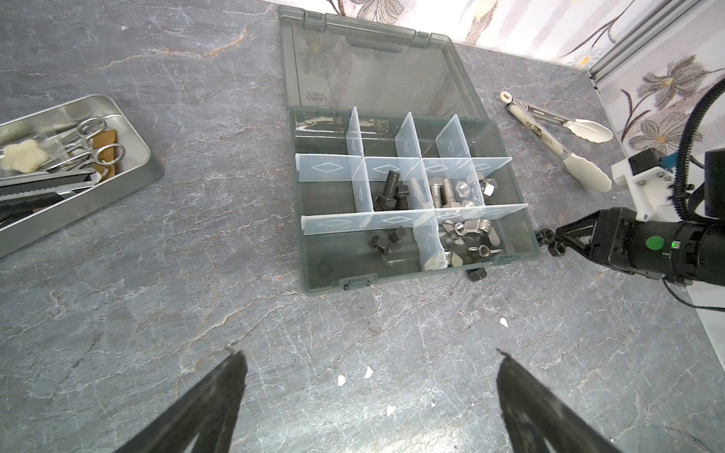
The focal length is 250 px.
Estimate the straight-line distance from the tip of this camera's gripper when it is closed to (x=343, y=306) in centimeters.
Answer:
19.2

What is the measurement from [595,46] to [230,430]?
2.931 ft

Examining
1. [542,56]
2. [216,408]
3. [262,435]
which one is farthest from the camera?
[542,56]

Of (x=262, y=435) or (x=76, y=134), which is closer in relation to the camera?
(x=262, y=435)

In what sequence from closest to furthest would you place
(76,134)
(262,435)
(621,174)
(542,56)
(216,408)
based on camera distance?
1. (216,408)
2. (262,435)
3. (76,134)
4. (621,174)
5. (542,56)

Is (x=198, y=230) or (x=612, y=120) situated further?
(x=612, y=120)

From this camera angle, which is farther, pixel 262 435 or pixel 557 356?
pixel 557 356

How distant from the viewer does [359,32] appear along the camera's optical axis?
41.5 centimetres

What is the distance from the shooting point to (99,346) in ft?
0.705

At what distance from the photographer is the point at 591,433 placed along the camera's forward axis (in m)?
0.062

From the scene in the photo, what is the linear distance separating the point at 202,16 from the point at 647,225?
24.15 inches

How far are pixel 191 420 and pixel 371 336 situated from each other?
8.99 inches

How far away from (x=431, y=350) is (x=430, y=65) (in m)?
0.426

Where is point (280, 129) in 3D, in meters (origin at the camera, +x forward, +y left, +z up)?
(0.325, 0.116, 0.113)

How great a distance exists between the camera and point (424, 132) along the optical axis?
365 millimetres

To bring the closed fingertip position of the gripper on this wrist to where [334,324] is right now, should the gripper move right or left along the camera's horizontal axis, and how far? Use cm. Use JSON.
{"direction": "left", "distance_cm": 3.8}

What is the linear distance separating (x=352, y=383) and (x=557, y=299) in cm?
31.4

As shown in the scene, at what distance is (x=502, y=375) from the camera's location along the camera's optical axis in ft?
0.296

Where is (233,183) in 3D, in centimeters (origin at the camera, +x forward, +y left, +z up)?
(28.8, 15.6, 4.3)

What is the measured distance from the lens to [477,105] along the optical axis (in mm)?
409

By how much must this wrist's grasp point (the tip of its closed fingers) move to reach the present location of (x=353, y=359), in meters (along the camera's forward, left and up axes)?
(0.173, 0.018, -0.084)

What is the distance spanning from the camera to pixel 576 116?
529 millimetres

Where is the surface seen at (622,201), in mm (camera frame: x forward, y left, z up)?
(485, -483, 40)

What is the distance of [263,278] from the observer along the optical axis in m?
0.266

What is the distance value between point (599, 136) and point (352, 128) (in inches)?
20.41

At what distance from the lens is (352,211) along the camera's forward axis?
0.317 meters

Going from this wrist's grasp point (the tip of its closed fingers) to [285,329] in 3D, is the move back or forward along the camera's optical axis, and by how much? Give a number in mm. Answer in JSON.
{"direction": "forward", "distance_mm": 164}
